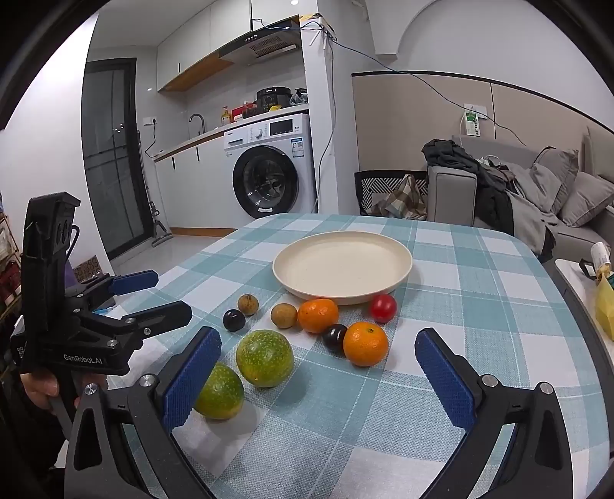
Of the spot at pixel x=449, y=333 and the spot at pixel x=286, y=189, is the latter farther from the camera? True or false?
true

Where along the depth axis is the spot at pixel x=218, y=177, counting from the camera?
136.2 centimetres

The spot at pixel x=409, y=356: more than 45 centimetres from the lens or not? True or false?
false

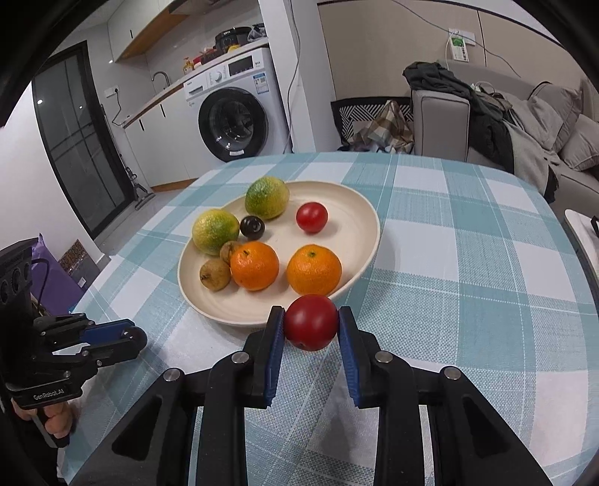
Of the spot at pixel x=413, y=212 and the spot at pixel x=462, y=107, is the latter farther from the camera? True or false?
true

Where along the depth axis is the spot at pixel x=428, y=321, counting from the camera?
13.7 centimetres

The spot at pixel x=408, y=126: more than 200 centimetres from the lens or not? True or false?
false

